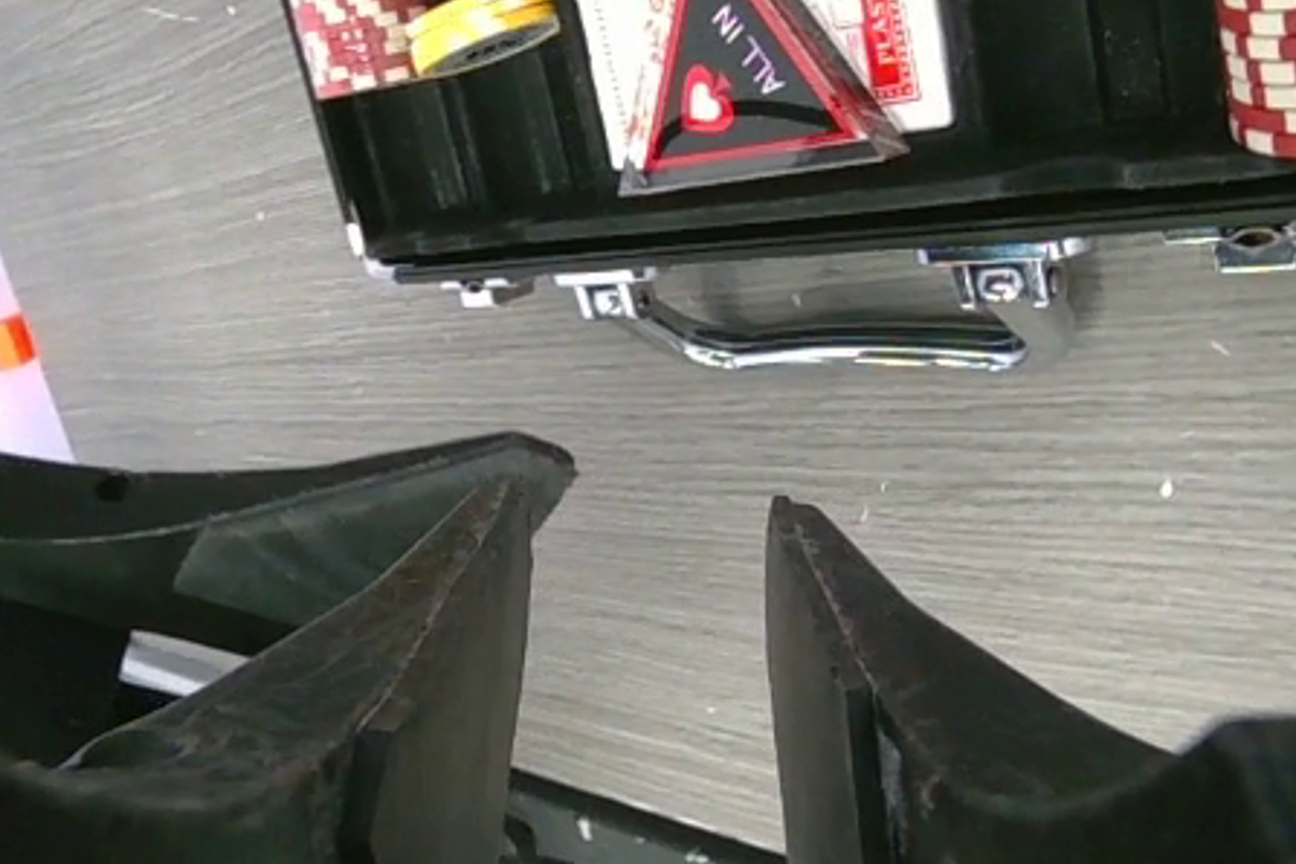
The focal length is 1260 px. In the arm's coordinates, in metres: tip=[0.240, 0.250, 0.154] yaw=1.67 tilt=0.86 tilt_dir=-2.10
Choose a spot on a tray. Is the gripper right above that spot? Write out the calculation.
Tray: at (1080, 155)
Going straight down, the gripper lands at: (1144, 258)
Gap right in the picture ≈ 0.000 m
Gap up in the picture ≈ 0.026 m
Picture right, in the arm's axes = (cos(yaw), sin(yaw)) = (cos(1.67), sin(1.67)) = (-0.099, 0.995)
Picture up, in the arm's axes = (-sin(yaw), cos(yaw)) = (-0.995, -0.099)
Move = gap right × picture right + gap up × picture up = 0.000 × (-0.099, 0.995) + 0.026 × (-0.995, -0.099) = (-0.026, -0.003) m
Target = tip + move = (0.240, 0.250) + (-0.026, -0.003) = (0.214, 0.247) m
Distance to move = √((-0.026)² + (-0.003)²) = 0.026 m
Lined up (within 0.02 m)? 0.026 ≥ 0.02, so no
